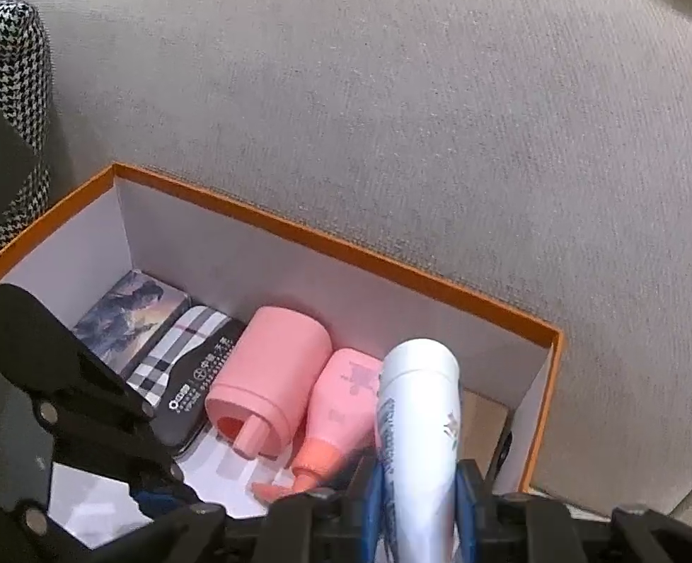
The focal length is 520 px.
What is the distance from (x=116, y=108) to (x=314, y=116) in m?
0.15

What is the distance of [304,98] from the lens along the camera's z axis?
256 millimetres

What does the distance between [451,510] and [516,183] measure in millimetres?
152

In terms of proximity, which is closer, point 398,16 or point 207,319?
point 398,16

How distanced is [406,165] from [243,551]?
19.6 centimetres

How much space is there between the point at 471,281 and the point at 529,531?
179 mm

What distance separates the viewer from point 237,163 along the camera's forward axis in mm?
286

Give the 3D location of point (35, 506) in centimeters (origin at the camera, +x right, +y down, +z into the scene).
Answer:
(-9.9, 6.4, 13.2)

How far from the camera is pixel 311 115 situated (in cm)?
25.7

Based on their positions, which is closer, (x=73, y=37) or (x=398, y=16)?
(x=398, y=16)

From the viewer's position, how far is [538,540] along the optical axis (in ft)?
0.23

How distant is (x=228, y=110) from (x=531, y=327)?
196 millimetres

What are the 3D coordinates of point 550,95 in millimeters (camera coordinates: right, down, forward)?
(84, -82, 205)

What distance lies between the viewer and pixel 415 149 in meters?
0.24

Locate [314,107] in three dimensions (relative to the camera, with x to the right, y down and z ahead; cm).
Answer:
(-1.7, -8.7, 25.5)

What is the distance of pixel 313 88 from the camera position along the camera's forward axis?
9.94 inches

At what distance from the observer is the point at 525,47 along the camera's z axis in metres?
0.20

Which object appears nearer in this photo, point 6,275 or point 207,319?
point 6,275

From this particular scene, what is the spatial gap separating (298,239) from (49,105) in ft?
0.76

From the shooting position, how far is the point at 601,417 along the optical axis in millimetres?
242

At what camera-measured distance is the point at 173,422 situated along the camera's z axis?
288mm
